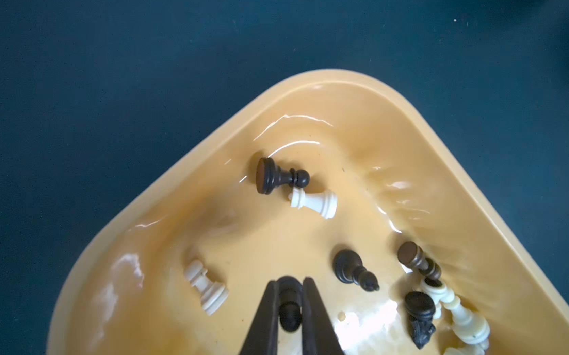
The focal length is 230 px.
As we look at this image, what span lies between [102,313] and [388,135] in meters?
0.14

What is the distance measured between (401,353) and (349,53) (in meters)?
0.20

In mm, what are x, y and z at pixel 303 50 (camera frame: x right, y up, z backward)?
(13, 84, -157)

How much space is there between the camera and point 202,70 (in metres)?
0.15

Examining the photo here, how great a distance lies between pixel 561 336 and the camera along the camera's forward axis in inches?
4.30

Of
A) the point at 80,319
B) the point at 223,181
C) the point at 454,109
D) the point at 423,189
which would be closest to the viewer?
the point at 80,319

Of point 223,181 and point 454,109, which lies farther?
point 454,109

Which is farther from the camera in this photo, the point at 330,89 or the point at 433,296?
the point at 433,296

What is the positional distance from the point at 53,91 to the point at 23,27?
39 millimetres

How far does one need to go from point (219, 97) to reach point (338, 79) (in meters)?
0.09

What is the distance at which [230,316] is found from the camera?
0.448ft

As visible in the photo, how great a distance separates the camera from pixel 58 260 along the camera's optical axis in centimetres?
13.3

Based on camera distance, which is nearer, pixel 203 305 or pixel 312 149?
pixel 203 305

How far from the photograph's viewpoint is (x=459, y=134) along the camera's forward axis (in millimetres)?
173

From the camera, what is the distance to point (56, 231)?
0.13m

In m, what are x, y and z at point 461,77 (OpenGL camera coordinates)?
(0.142, 0.075, -0.175)

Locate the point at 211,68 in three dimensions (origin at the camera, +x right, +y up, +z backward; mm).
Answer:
(-47, 67, -148)

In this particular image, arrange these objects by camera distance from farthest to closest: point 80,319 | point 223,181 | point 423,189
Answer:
point 223,181 > point 423,189 > point 80,319

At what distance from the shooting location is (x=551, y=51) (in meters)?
0.19

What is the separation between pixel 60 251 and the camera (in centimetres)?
13.3

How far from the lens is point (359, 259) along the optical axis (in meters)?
0.15

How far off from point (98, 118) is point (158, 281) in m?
0.10

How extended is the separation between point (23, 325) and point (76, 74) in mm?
133
